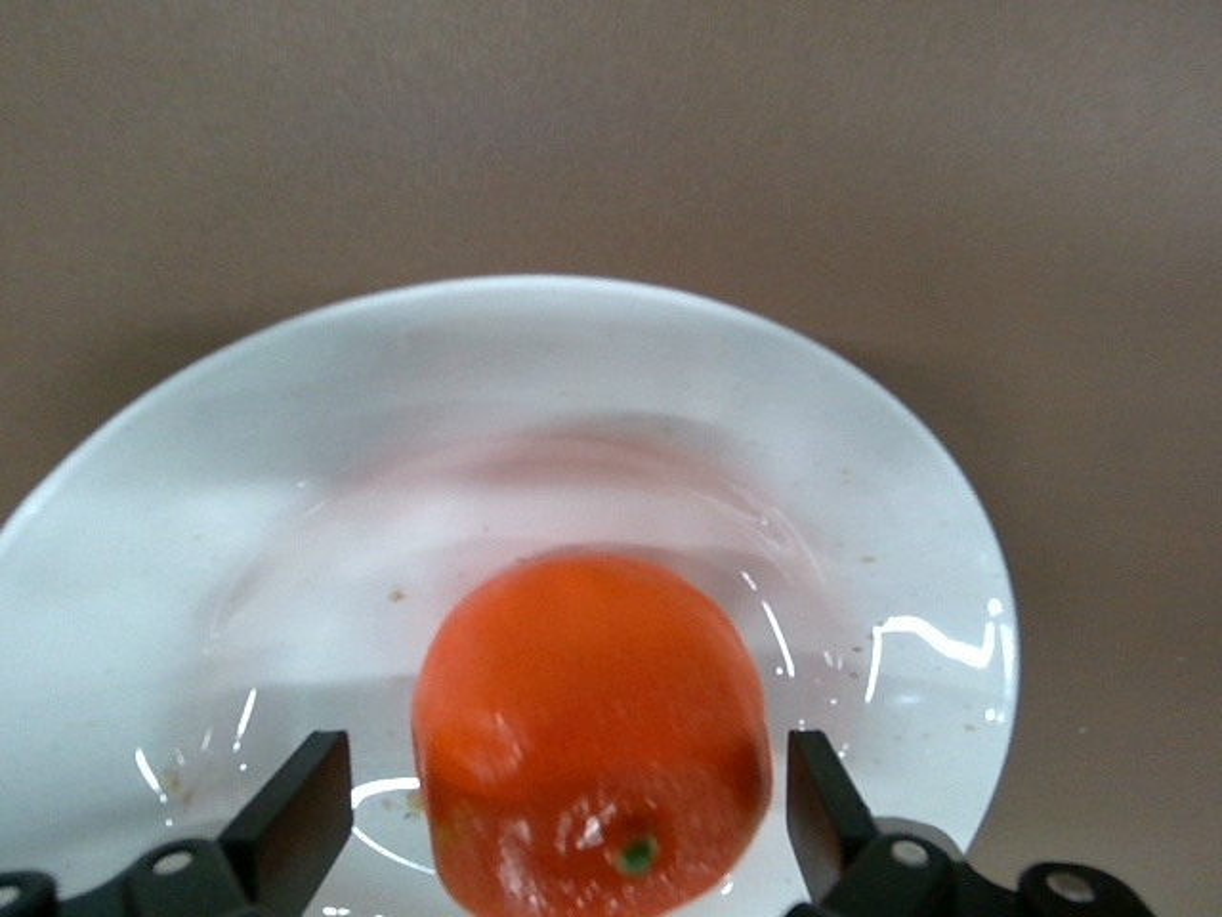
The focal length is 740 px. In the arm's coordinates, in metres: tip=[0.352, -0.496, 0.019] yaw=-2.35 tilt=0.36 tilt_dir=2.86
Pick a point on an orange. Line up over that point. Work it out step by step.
Orange: at (592, 734)
Spot straight below the gripper: (570, 746)
Offset right in the image ≈ 0.002 m
Offset up in the image ≈ 0.028 m
Image right, in the arm's axes = (cos(yaw), sin(yaw)) = (cos(-2.35), sin(-2.35)) = (-0.703, -0.711)
Image up, in the arm's axes = (-sin(yaw), cos(yaw)) = (0.711, -0.703)
Move = offset right × image right + offset up × image up = 0.002 × (-0.703, -0.711) + 0.028 × (0.711, -0.703) = (0.019, -0.021) m
New position = tip + move = (0.352, -0.496) + (0.019, -0.021) = (0.371, -0.517) m
Length of the move = √(0.019² + (-0.021)²) = 0.028 m
Lined up before moving (within 0.02 m)? 0.028 ≥ 0.02, so no
